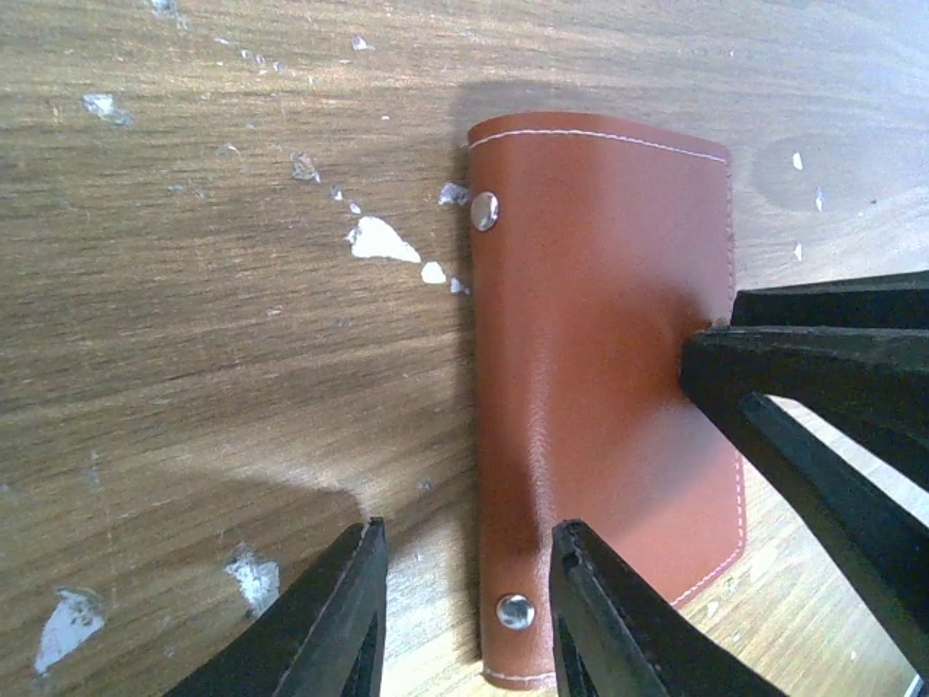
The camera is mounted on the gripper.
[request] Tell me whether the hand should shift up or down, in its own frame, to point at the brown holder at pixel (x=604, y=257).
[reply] Up
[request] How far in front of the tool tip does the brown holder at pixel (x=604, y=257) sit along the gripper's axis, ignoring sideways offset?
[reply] 3.5 centimeters
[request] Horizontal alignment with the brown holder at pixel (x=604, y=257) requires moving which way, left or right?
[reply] Right
